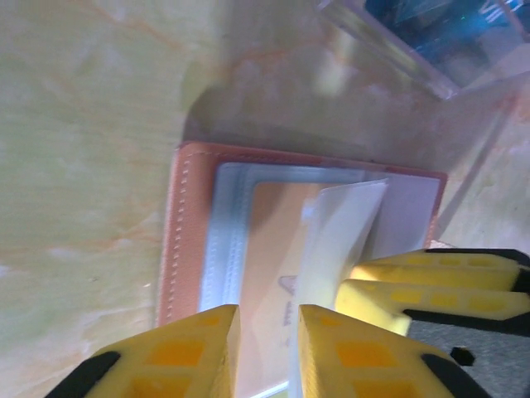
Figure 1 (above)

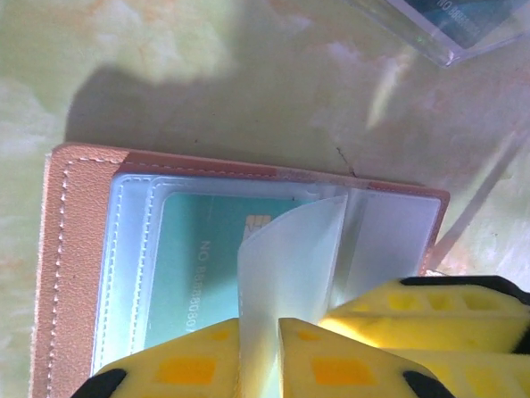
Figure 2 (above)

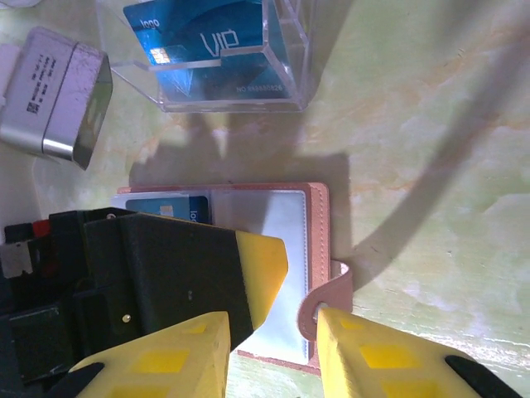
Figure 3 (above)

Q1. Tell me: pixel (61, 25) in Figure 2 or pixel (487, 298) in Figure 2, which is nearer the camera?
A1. pixel (61, 25) in Figure 2

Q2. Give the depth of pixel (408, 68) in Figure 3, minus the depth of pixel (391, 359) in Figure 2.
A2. 3.1 in

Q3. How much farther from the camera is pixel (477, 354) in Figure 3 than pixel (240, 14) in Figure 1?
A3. 1.8 in

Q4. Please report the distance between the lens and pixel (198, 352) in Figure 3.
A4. approximately 2.7 in

